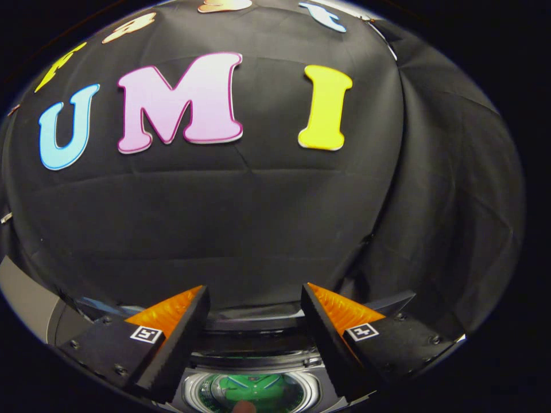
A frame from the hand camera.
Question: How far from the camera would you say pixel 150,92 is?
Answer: roughly 33.2 centimetres

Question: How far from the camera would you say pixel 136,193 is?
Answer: roughly 44.9 centimetres

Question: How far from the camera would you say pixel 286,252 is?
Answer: roughly 66.4 centimetres

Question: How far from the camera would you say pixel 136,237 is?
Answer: roughly 49.8 centimetres

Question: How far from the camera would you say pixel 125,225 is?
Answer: roughly 47.1 centimetres

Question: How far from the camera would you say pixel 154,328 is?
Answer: roughly 6.6 centimetres

